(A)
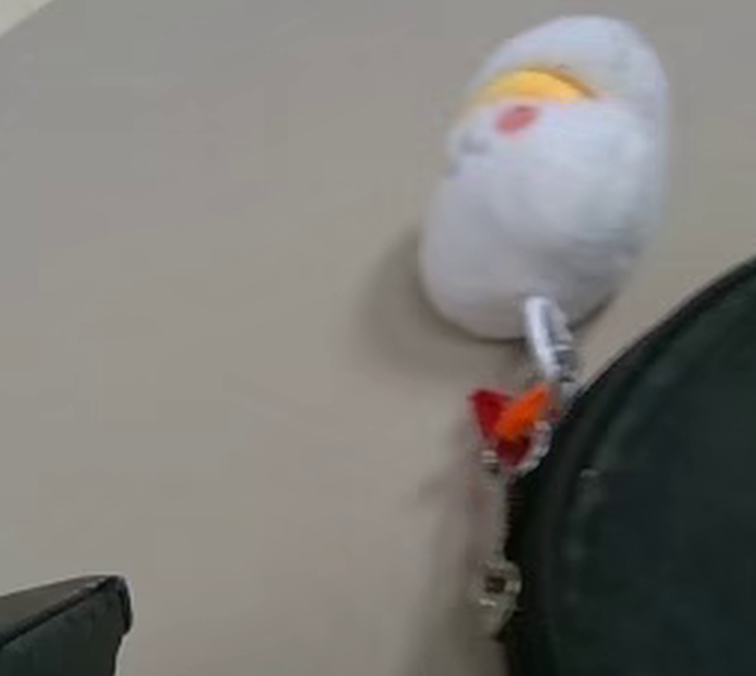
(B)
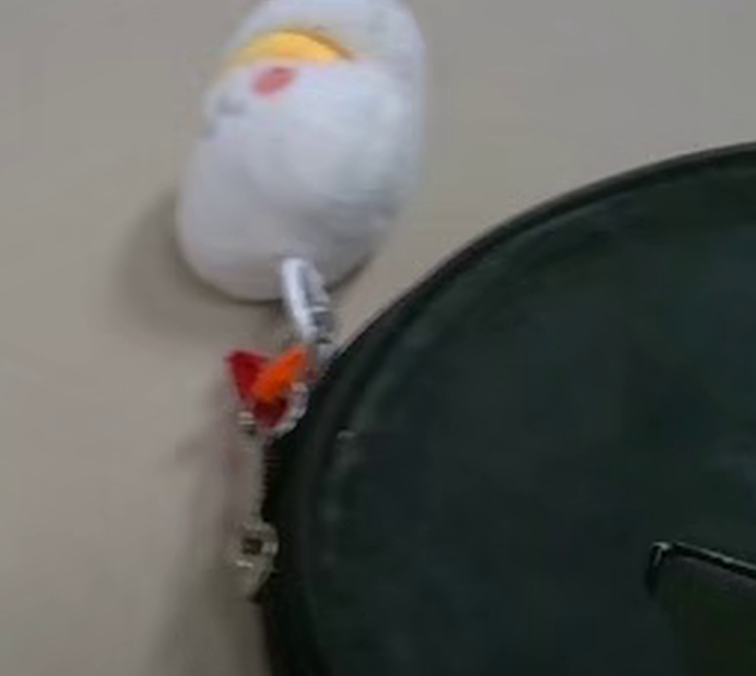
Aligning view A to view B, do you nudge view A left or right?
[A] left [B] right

A

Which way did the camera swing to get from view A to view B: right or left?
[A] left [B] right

B

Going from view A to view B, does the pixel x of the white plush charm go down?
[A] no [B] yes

B

